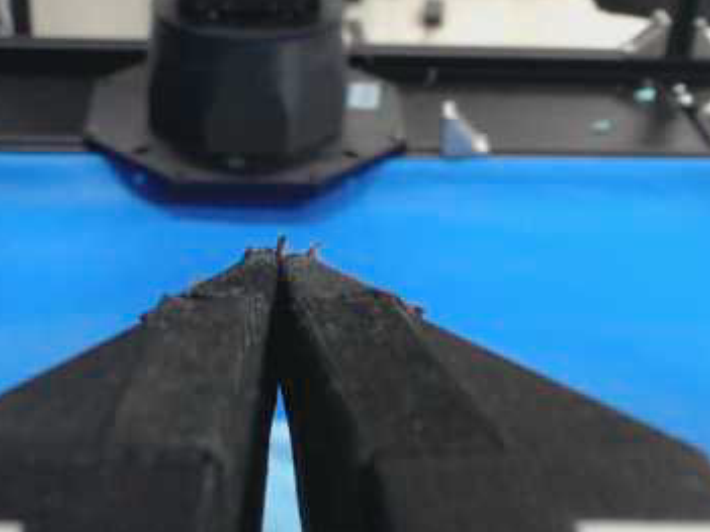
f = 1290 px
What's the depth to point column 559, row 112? 92.2 cm
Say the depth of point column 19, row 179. 78.1 cm
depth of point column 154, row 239 73.0 cm
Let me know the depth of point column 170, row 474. 8.0 cm
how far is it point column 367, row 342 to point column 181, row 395 2.3 cm
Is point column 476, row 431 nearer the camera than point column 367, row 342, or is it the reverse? Point column 476, row 431
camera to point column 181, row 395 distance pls 9.3 cm
